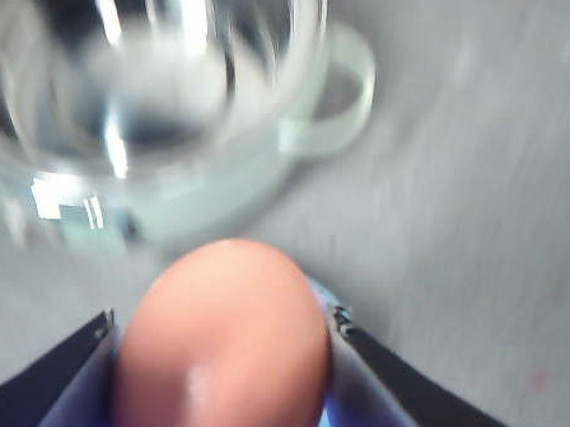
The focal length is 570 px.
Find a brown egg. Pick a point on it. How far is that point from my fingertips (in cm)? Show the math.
Where the fingertips would meet: at (219, 323), depth ≈ 13.4 cm
Brown egg: at (223, 361), depth ≈ 9.6 cm
Forward = object depth − fingertip depth = 9.6 − 13.4 = -3.8 cm
Right of the fingertips ≈ 0.1 cm
Down from the fingertips ≈ -0.1 cm
Total distance = √(forward² + right² + down²) = √((-3.8)² + 0.1² + (-0.1)²) = 3.8 cm
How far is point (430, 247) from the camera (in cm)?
41.1
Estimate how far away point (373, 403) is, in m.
0.095
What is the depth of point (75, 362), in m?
0.100
